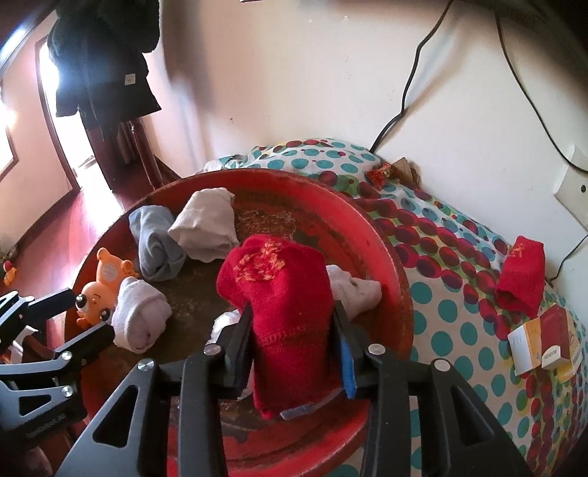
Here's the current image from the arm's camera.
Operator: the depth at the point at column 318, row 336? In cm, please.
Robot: 8.4 cm.
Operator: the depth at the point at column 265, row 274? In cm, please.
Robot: 9.9 cm.
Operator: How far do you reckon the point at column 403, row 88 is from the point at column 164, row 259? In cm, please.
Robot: 37.1 cm.
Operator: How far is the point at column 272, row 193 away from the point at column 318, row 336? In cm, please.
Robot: 21.5 cm.
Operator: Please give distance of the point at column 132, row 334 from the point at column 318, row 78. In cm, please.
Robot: 44.6 cm.
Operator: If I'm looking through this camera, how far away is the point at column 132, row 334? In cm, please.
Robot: 12.7 cm.
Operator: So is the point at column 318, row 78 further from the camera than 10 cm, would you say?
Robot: Yes.
